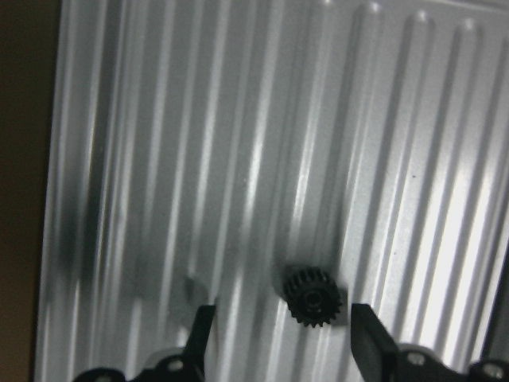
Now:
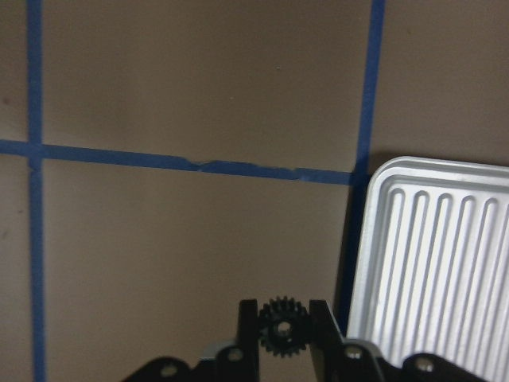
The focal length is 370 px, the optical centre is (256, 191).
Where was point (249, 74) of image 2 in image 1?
out of view
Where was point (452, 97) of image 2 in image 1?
out of view
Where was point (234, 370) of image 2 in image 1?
on the gripper
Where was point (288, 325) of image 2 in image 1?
moved
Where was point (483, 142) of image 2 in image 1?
out of view
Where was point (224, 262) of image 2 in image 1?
out of view
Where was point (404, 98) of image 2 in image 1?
out of view
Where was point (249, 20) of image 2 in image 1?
out of view
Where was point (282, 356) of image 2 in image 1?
moved
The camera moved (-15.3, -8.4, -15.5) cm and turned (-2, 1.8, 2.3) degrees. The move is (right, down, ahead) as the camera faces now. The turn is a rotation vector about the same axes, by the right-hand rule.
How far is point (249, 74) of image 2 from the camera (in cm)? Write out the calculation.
In image 1: out of view, so can't triangulate
Depth ~ 26.6 cm
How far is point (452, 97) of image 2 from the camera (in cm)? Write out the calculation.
In image 1: out of view, so can't triangulate
Depth ~ 28.0 cm
